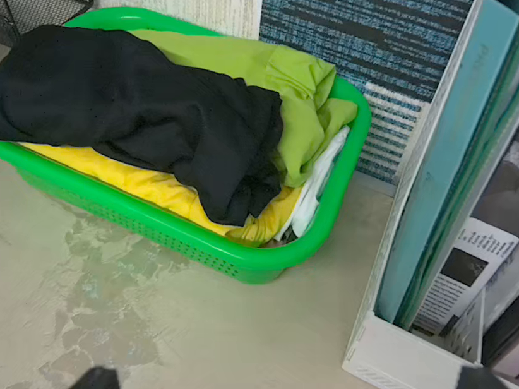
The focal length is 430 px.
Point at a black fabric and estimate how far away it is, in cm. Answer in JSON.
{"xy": [91, 88], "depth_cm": 36.3}
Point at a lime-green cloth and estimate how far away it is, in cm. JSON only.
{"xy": [277, 67], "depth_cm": 45.7}
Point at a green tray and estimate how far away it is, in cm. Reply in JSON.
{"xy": [256, 264], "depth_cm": 32.8}
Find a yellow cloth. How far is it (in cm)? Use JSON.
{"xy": [155, 185], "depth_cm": 36.2}
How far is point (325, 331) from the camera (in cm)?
39.8
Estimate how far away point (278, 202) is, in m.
0.391
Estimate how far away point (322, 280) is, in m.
0.434
